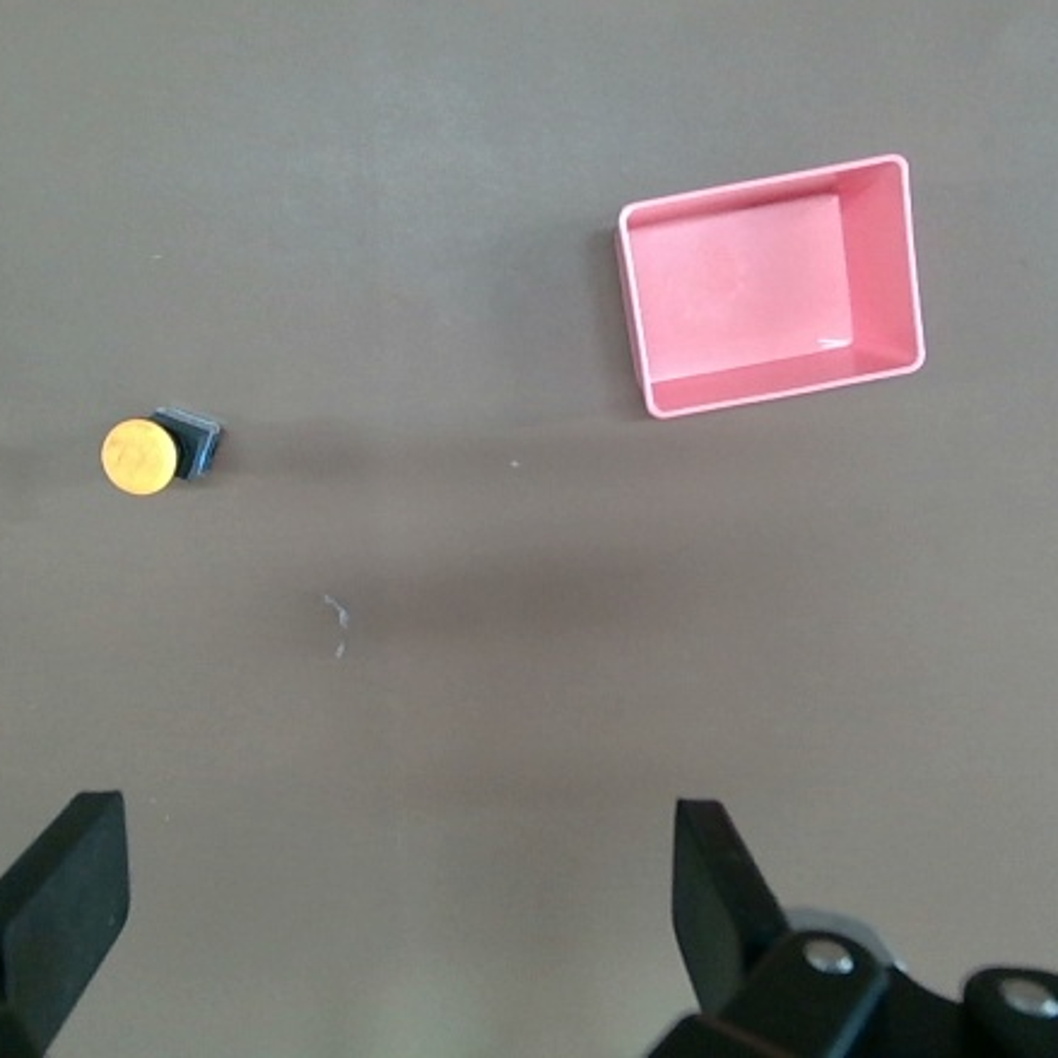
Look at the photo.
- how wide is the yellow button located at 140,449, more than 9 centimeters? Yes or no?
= no
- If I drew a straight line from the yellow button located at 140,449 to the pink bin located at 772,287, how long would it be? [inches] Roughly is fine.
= 14
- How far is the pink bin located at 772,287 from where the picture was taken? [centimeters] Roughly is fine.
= 54
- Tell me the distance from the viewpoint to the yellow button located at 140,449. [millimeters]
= 472
